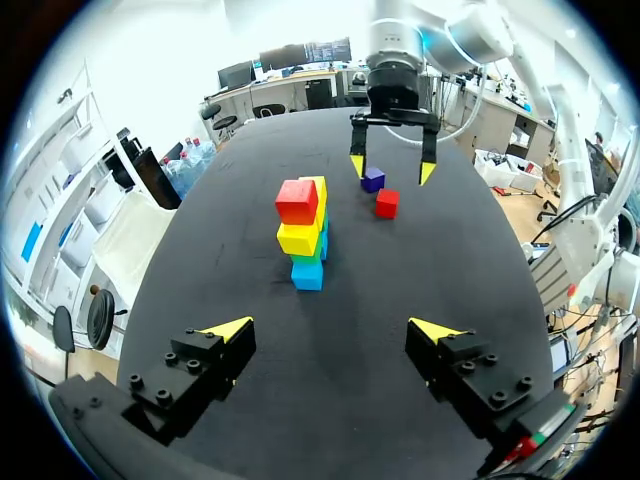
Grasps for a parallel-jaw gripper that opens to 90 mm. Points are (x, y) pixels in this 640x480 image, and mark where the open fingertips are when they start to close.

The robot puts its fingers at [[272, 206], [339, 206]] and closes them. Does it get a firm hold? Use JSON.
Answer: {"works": true}

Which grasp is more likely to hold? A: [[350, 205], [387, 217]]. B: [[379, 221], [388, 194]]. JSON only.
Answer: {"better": "B", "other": "finger_hits_object"}

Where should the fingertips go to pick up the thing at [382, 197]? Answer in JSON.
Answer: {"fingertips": [[370, 204], [403, 211]]}

